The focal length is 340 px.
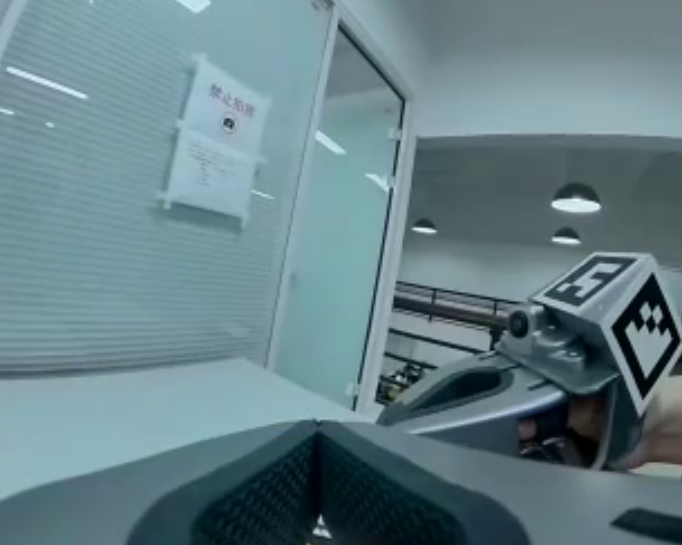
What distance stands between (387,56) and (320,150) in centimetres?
82.6

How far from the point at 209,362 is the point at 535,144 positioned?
2.176 m

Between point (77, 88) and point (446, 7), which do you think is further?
point (446, 7)

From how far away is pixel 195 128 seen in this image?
0.906 metres

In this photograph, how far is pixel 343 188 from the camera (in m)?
1.704

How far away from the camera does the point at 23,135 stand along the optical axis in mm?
545

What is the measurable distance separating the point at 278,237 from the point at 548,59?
81.61 inches

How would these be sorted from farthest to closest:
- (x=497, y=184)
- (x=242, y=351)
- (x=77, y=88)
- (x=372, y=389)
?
(x=497, y=184), (x=372, y=389), (x=242, y=351), (x=77, y=88)

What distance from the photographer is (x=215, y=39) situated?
2.942ft

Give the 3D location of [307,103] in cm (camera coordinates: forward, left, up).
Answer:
(129.2, 13.5, 70.1)

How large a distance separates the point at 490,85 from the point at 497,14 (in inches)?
25.45

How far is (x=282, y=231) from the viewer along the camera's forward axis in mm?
1303

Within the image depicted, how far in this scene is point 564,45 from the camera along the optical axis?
169.9cm

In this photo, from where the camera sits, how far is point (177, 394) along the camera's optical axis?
787 mm

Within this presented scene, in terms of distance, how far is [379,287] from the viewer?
211.4 centimetres

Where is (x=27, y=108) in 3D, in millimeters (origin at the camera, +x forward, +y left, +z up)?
(536, 710, 364)

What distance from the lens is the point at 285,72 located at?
1.163 meters

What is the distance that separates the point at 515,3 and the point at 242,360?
285.4 cm

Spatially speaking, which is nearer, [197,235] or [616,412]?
[616,412]

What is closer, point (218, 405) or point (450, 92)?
point (218, 405)

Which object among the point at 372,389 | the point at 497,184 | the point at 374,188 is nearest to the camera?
the point at 374,188

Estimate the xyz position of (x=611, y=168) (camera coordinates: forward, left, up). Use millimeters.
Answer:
(4073, -3971, 1452)

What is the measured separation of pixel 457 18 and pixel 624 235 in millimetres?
5178
